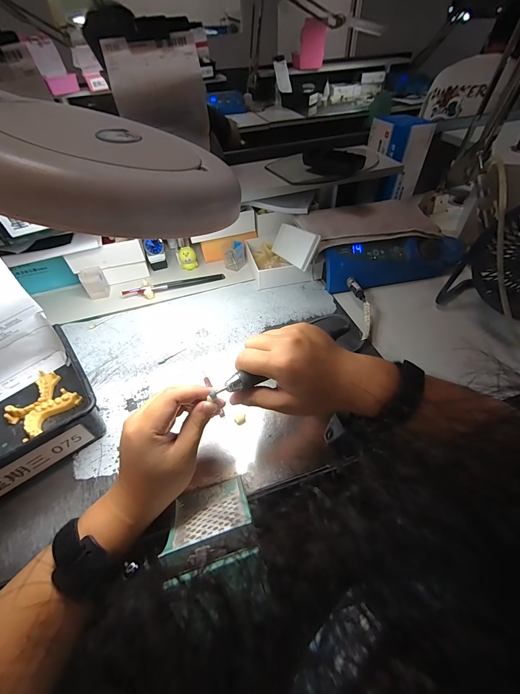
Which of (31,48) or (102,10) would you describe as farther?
(31,48)

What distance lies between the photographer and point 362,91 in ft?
6.06

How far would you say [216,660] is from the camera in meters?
0.28

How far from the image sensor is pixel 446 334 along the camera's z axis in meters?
0.47

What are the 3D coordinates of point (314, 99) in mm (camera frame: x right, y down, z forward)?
(312, -1430, 1678)

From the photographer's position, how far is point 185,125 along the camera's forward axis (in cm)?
52.7

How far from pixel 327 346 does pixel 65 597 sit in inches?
11.80

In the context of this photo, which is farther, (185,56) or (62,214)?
(185,56)

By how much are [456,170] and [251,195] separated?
49.1 cm

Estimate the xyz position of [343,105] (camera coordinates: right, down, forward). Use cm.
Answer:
(48.7, -141.6, 170.7)

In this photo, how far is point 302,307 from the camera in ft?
1.68

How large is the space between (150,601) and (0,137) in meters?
0.37

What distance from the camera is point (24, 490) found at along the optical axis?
32.7 centimetres

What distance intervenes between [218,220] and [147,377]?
0.28 metres

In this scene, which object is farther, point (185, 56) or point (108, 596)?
point (185, 56)

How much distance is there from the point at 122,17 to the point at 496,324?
5.002ft

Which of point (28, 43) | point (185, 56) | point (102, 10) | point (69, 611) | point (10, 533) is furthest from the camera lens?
point (28, 43)

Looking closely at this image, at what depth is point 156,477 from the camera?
0.25m

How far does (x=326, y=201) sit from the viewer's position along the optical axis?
0.63 m

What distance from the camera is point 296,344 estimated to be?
27.6cm

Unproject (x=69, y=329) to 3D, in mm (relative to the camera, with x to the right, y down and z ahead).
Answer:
(-332, -31, 506)

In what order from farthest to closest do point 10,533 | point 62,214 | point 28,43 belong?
point 28,43 → point 10,533 → point 62,214

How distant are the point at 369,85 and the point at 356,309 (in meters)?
2.20
